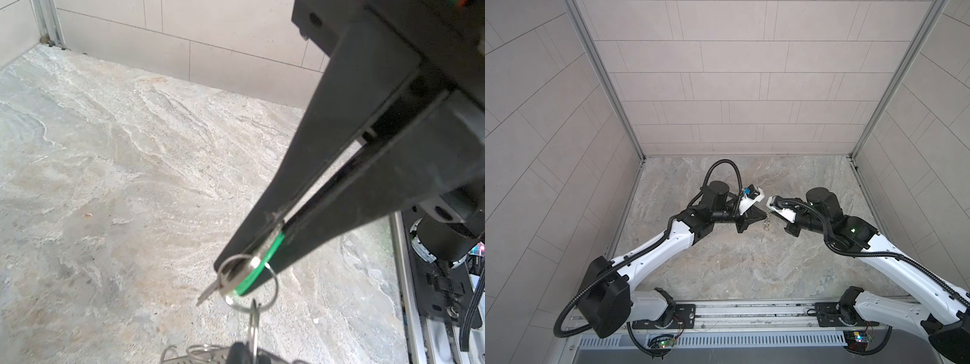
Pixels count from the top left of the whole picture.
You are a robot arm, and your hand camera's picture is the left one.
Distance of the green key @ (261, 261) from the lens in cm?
I'd estimate 9.5 cm.
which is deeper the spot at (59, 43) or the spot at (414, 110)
The spot at (59, 43) is more distant.
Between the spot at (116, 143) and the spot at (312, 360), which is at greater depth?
The spot at (116, 143) is the more distant one.
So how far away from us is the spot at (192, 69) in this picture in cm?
It's about 70.6 cm away.
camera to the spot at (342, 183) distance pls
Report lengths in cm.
It's 8.9 cm away.
